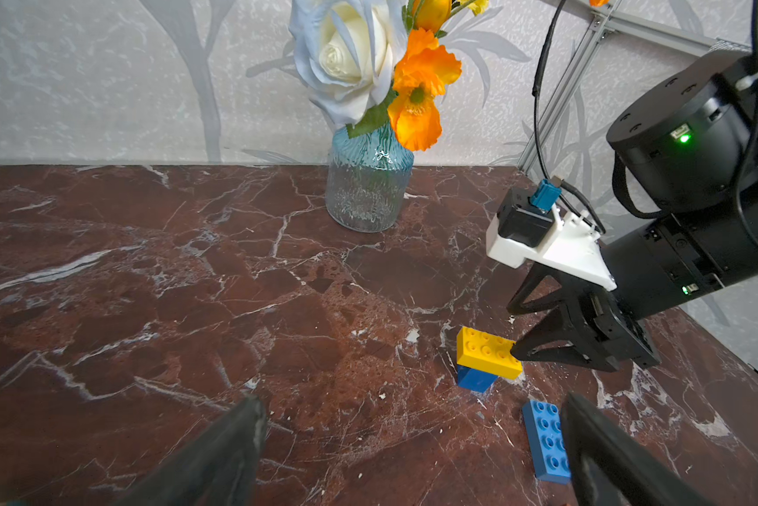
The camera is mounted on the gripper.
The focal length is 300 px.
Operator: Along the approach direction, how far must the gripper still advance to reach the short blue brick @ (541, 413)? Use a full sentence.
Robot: The fingertips would come level with the short blue brick @ (541, 413) after a forward move of 0.141 metres.
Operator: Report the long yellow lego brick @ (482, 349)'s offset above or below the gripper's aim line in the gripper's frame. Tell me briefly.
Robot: It's 0.140 metres down in the gripper's frame.
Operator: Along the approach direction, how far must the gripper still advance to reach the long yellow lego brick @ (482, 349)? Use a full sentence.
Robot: The fingertips would come level with the long yellow lego brick @ (482, 349) after a forward move of 0.159 metres.
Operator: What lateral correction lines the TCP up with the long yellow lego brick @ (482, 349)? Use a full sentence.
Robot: The left-right offset of the long yellow lego brick @ (482, 349) with respect to the end effector is 0.071 metres to the right.
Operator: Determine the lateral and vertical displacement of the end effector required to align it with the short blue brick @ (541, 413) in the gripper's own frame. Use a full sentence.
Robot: Lining up the fingers on the short blue brick @ (541, 413) means moving them 0.138 metres to the right and 0.209 metres down.
